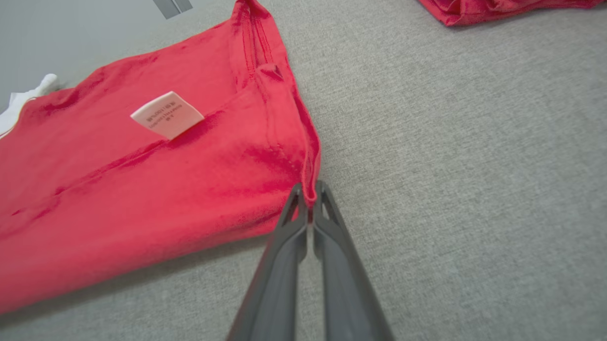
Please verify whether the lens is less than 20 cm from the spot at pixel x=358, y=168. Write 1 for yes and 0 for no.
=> 1
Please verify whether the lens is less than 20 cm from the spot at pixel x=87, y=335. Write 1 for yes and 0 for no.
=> 1
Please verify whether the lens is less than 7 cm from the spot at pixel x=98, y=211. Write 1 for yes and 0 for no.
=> 0
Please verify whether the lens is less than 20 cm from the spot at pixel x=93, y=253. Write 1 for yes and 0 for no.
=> 1
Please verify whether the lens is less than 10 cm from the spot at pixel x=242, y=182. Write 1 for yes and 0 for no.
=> 0
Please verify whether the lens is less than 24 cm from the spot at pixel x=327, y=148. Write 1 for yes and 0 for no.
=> 1
